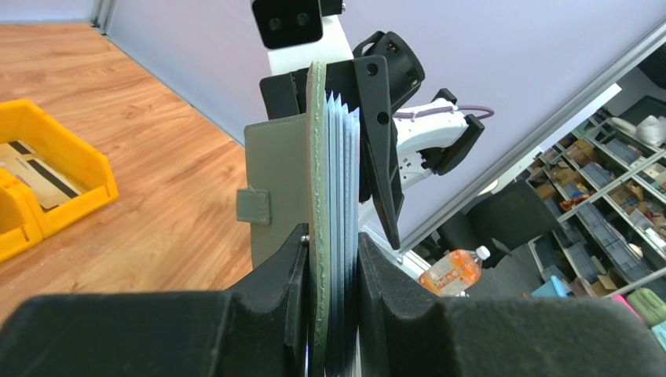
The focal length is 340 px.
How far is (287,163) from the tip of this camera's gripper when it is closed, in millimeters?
41

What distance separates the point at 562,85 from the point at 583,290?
4.11m

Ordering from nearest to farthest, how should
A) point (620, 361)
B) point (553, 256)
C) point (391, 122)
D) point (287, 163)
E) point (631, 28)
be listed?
point (620, 361)
point (287, 163)
point (391, 122)
point (631, 28)
point (553, 256)

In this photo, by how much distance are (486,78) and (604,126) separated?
19.628 ft

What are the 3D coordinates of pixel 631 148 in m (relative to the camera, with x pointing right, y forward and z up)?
(3.984, 4.556, 0.587)

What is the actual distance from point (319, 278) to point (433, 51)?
2.503 feet

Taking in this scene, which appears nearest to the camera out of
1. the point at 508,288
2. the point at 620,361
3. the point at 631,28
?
the point at 620,361

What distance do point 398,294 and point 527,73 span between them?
0.81 meters

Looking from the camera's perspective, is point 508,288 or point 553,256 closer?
point 508,288

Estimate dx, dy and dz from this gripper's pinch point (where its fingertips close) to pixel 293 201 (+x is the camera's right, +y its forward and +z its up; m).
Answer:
(-0.021, 0.010, 0.014)

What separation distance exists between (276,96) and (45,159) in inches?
20.02

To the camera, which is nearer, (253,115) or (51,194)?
(51,194)

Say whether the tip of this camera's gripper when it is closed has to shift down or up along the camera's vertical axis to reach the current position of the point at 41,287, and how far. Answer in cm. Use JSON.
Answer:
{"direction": "down", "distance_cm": 10.0}

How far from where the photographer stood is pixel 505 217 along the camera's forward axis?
8.335 feet

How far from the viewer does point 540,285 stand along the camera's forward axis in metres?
4.23

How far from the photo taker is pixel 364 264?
10.2 cm

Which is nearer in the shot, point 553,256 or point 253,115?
point 253,115

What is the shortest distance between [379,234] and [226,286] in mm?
513

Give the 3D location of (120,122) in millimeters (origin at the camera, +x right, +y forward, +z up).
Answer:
(-438, 674, 140)

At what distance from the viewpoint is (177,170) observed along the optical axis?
0.69m

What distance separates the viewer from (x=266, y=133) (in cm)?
16.3

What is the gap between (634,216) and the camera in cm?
403.0

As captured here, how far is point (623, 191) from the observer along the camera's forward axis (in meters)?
4.33

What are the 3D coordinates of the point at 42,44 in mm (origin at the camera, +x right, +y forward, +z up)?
(-604, 684, 301)

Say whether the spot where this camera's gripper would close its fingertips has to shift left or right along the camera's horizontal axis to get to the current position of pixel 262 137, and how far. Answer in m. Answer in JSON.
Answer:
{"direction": "left", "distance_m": 0.036}

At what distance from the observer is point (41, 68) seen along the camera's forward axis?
64.0cm

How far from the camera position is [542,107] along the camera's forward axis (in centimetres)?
75.4
